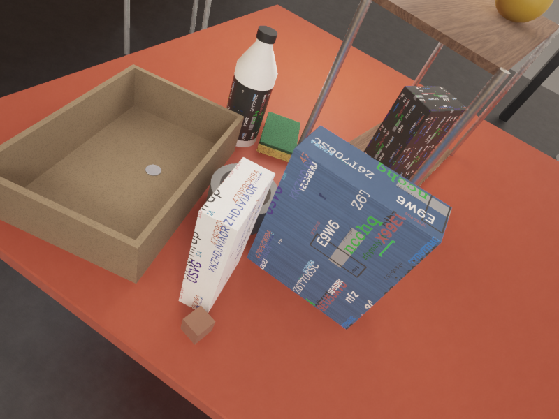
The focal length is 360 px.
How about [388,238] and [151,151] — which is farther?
[151,151]

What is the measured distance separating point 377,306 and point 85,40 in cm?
206.3

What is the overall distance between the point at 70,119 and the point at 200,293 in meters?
0.304

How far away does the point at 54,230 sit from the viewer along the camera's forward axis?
15.99 inches

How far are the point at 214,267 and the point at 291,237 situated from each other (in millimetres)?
111

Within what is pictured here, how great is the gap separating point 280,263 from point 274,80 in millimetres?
296

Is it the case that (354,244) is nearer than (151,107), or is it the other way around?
(354,244)

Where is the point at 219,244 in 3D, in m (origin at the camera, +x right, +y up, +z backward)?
(-0.055, -0.032, -0.330)

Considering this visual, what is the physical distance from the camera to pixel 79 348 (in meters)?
0.960

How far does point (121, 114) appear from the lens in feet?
1.994

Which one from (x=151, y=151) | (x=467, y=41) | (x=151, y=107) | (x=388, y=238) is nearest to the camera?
(x=388, y=238)

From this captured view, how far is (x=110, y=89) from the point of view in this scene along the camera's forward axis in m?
0.546

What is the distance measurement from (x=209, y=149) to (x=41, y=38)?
5.702ft

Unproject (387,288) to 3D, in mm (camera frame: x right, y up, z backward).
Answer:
(119, -87, -398)

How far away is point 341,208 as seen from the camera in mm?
370

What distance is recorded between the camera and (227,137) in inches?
21.26

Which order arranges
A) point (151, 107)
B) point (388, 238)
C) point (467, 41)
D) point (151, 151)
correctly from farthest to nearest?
1. point (151, 107)
2. point (151, 151)
3. point (467, 41)
4. point (388, 238)

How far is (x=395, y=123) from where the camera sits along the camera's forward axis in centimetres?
63.2

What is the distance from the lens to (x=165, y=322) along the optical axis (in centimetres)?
41.1

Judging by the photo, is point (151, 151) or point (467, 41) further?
point (151, 151)

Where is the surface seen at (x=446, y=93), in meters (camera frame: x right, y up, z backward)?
(0.296, 0.205, -0.638)

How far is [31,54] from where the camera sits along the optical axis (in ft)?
5.503

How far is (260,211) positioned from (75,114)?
287 mm
